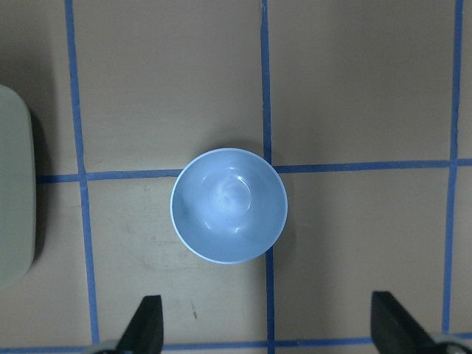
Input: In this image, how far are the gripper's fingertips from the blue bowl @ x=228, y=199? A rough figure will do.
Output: 29 cm.
